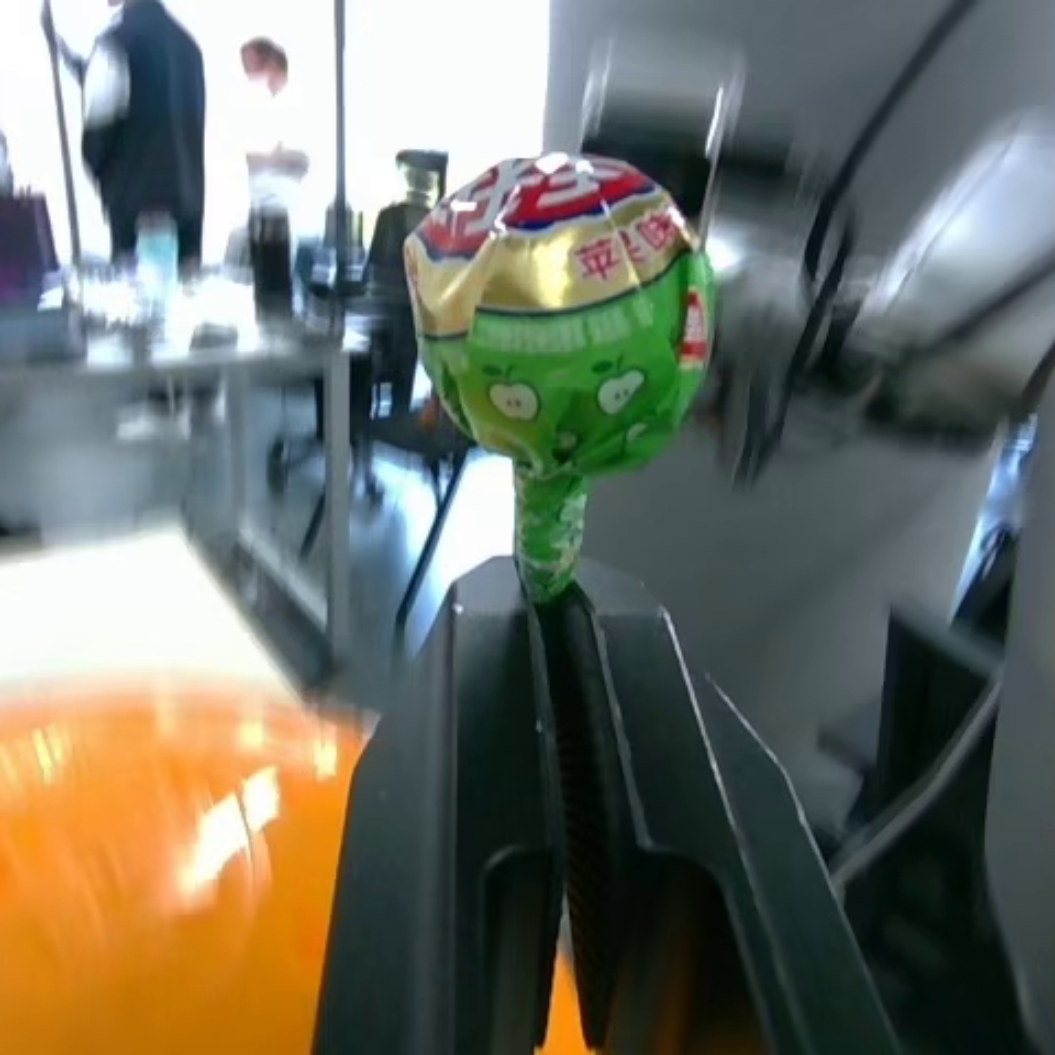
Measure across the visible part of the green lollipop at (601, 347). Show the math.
Physical size ≈ 2.6 cm
Opposite edges: (449, 417), (711, 297)
Size in pixels = √((711 - 449)² + (417 - 297)²) = 288 px
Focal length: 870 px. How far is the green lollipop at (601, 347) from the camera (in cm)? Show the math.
Distance = focal length · physical size / size in pixels = 870 · 2.6 / 288 = 7.9 cm
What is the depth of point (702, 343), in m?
0.08
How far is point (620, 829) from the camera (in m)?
0.06
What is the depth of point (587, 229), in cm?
7.4
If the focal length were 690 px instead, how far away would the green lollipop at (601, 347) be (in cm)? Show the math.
Distance = focal length · physical size / size in pixels = 690 · 2.6 / 288 = 6.2 cm
